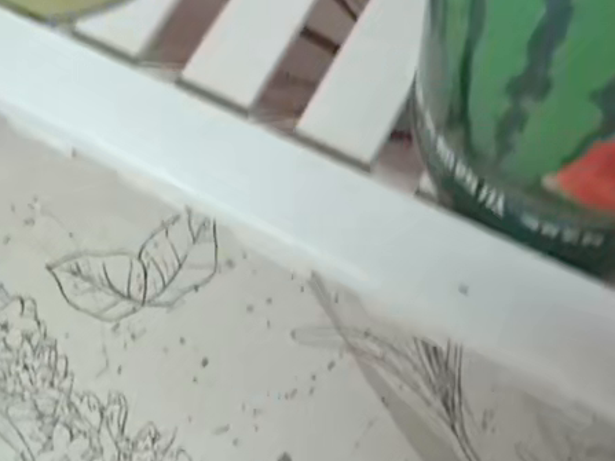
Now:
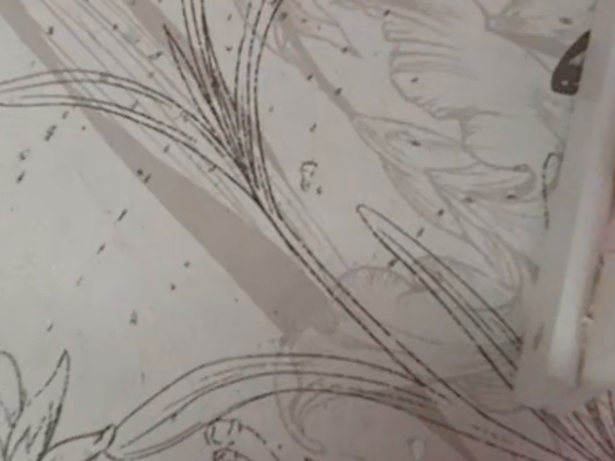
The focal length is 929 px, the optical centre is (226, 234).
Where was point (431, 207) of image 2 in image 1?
[563, 453]
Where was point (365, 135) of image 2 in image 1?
[526, 399]
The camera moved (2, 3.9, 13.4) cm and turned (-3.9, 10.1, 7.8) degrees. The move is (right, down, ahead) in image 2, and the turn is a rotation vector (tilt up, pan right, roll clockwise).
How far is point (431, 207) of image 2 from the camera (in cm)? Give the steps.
Same point in image 1: (563, 453)
Lens distortion: small, but non-square pixels can throw off triangulation
Depth by eye ≈ 18.9 cm
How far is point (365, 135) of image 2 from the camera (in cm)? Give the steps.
Same point in image 1: (526, 399)
Lens distortion: small, but non-square pixels can throw off triangulation
Depth by eye ≈ 19.5 cm
